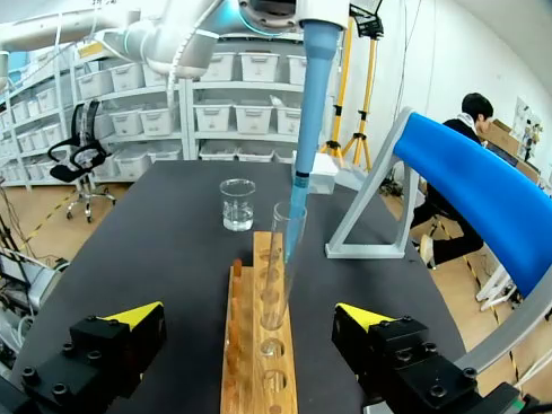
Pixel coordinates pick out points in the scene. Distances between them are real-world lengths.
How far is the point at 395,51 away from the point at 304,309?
8.624 feet

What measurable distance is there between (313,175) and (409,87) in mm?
2352

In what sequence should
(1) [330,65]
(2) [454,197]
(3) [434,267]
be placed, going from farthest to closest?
(3) [434,267] > (2) [454,197] > (1) [330,65]

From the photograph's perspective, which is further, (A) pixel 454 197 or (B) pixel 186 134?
(B) pixel 186 134

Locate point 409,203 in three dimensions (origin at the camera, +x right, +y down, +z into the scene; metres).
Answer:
(0.226, -0.009, 0.358)

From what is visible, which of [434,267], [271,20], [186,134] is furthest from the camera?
[186,134]

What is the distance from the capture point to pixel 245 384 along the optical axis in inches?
7.97

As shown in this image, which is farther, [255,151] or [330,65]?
[255,151]

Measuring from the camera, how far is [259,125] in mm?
1771

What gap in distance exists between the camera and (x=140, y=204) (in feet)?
1.624

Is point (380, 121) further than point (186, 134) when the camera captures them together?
Yes

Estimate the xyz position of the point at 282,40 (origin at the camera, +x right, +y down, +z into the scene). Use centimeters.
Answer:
(10.5, -152.3, 178.7)

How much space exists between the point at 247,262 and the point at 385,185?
247.9 centimetres

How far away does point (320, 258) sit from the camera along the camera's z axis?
40.5 cm

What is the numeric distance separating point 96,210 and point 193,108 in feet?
4.055

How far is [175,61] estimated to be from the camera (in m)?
0.250

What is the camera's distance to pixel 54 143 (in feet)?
5.423

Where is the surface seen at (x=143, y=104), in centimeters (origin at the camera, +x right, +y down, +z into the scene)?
(-122.0, -100.8, 186.6)

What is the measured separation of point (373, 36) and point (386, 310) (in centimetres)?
202.1

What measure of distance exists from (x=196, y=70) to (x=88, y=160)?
174.8 cm

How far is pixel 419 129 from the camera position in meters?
0.254

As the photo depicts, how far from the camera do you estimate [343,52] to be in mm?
1411

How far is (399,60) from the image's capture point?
1891 millimetres
